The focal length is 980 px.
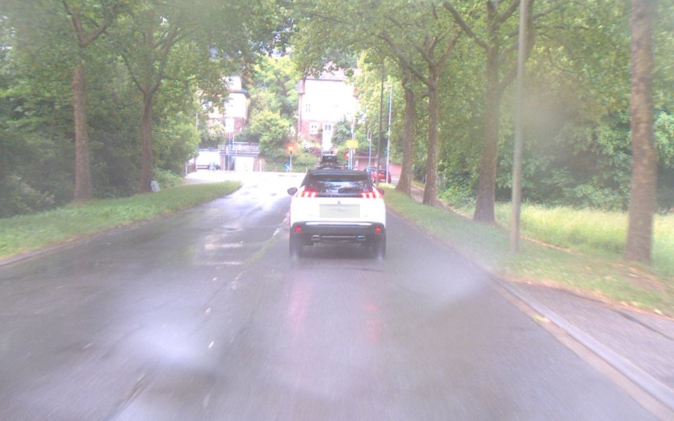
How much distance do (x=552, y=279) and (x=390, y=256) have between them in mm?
3669

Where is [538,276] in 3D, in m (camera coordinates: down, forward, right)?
(0.92, 14.24, 2.94)

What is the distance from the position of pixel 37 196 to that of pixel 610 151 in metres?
34.9

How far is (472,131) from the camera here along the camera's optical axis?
59.1m

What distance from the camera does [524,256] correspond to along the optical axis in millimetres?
16398

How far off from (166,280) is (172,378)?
6.34m

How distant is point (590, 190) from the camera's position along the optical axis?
62.3 meters

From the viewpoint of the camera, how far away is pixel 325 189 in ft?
55.6

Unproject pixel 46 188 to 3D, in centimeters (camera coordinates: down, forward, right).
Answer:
(-114, 5298, -1554)

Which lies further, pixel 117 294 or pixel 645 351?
pixel 117 294

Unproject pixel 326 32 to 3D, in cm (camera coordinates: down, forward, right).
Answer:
(-850, 4897, -55)

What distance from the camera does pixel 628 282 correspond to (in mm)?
14379

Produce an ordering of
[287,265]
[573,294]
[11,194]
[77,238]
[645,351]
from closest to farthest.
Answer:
[645,351]
[573,294]
[287,265]
[77,238]
[11,194]

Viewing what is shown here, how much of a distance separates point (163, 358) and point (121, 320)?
1947mm

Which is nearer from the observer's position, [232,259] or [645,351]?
[645,351]

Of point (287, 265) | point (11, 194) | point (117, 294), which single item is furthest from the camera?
point (11, 194)

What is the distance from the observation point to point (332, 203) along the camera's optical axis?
662 inches

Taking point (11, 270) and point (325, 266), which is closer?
point (11, 270)

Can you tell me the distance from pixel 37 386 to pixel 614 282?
946cm

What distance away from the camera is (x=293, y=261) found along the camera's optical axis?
1646 cm

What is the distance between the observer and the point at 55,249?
18.4 m

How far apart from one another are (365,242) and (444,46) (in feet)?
101

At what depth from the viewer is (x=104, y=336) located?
9200 mm
